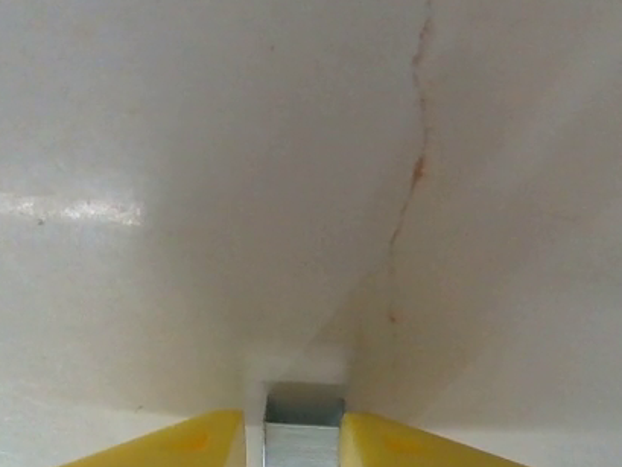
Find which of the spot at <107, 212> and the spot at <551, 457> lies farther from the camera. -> spot at <551, 457>
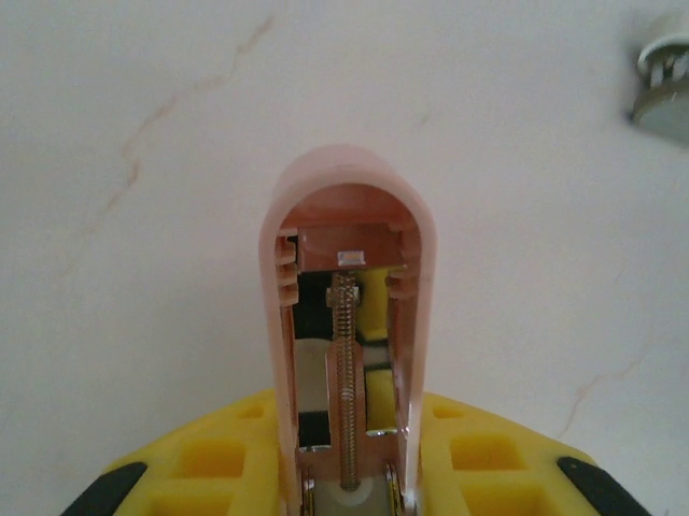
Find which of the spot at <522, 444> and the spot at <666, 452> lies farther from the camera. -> spot at <666, 452>
